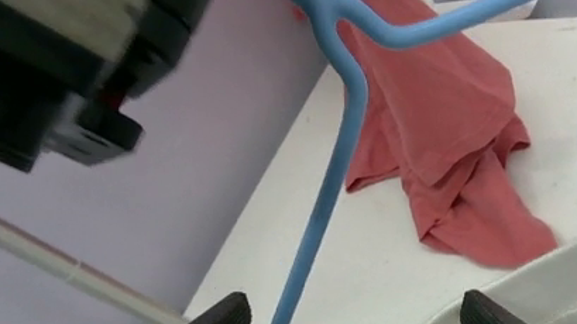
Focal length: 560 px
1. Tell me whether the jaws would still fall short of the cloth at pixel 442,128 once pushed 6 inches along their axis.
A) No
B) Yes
B
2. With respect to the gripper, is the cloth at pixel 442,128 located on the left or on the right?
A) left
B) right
B
